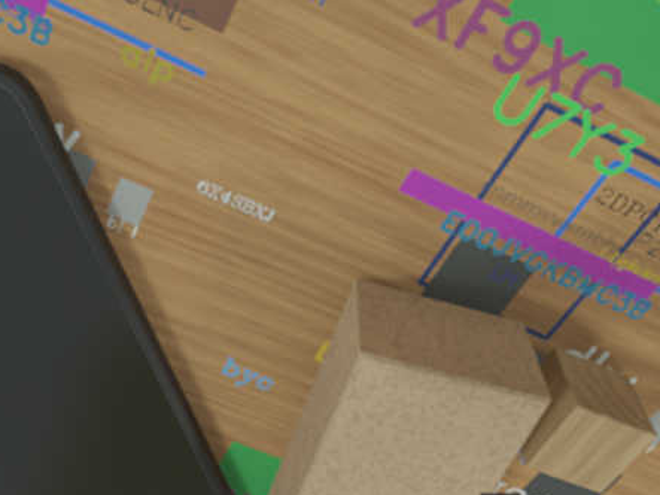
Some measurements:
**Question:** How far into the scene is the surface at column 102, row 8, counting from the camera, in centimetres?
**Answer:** In this image, the depth of the surface at column 102, row 8 is roughly 15.5 cm.

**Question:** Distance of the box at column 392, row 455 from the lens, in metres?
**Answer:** From where the picture was taken, the box at column 392, row 455 is about 0.180 m away.

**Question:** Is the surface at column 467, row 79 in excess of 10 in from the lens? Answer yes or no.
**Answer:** No.

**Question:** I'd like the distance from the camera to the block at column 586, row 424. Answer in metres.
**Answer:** Measured from the camera, the block at column 586, row 424 is 0.185 m away.

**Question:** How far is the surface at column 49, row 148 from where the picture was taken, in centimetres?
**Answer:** The distance between the lens and the surface at column 49, row 148 is 16.2 cm.

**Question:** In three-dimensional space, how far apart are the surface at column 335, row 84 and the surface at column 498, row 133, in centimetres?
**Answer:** The surface at column 335, row 84 and the surface at column 498, row 133 are 3.7 cm apart.

